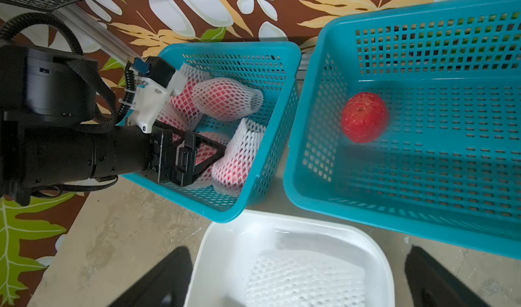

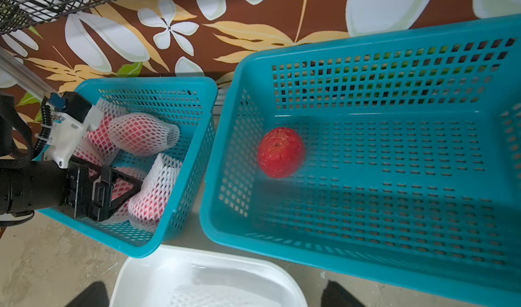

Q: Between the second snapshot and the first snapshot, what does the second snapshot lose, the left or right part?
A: Left.
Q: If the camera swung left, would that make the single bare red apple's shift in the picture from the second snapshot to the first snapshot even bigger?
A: Yes.
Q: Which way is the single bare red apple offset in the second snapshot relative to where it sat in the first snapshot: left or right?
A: Left.
